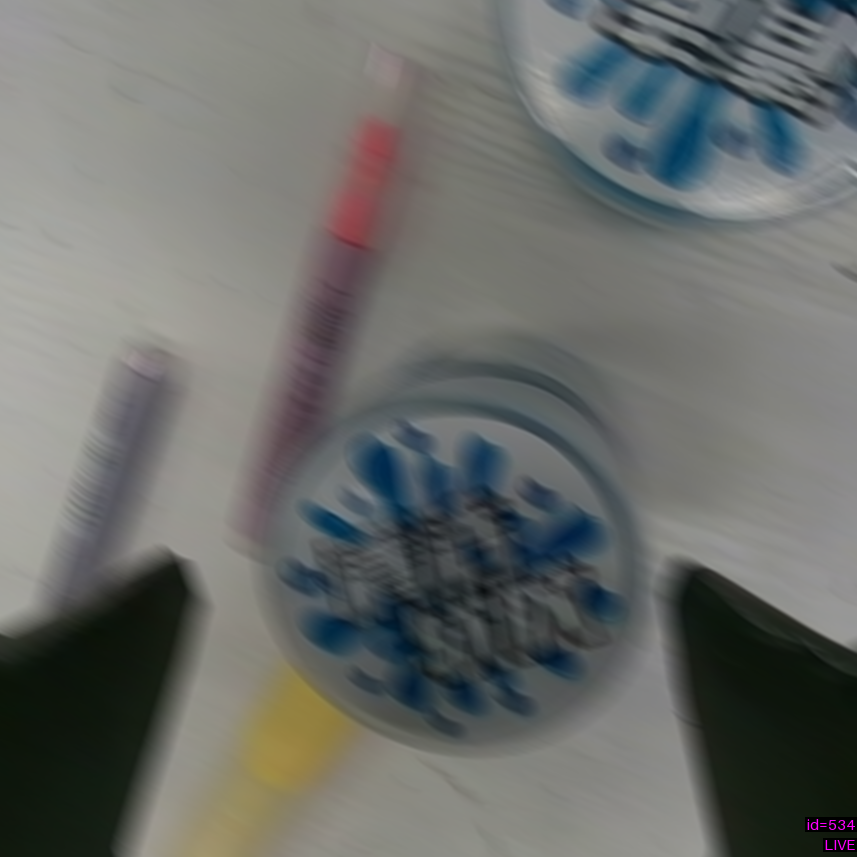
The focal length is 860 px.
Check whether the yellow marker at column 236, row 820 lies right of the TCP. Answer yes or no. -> No.
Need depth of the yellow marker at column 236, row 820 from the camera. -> 0.234 m.
